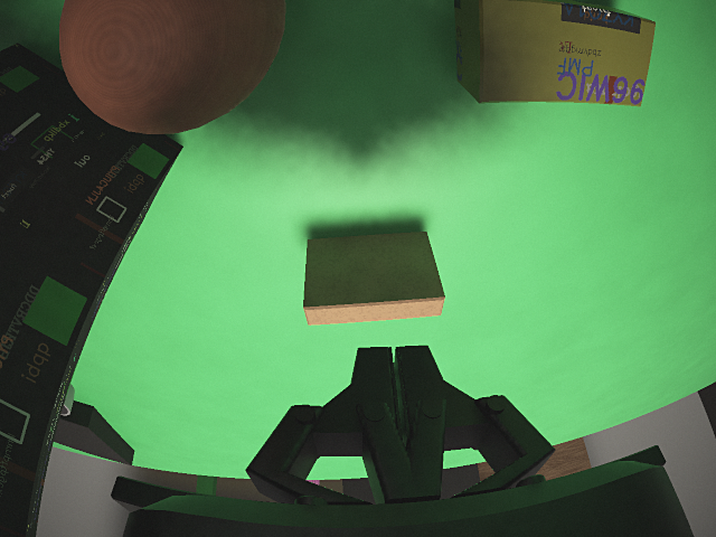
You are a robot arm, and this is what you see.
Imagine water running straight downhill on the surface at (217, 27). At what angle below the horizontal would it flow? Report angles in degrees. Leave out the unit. 38
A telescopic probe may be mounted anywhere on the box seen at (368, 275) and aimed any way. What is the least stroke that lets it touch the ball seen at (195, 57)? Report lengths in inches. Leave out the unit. 2.9
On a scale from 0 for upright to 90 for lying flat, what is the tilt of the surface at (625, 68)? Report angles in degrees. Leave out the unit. 90
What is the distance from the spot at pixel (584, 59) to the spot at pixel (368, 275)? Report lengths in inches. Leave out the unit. 4.3
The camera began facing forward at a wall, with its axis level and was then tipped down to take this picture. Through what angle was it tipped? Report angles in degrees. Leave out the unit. 43
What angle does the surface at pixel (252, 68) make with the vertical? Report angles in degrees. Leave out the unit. 26
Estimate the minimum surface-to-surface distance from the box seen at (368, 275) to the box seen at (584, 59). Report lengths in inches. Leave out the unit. 2.7
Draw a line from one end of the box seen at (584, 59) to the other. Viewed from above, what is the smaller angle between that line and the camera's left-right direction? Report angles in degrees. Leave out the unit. 8
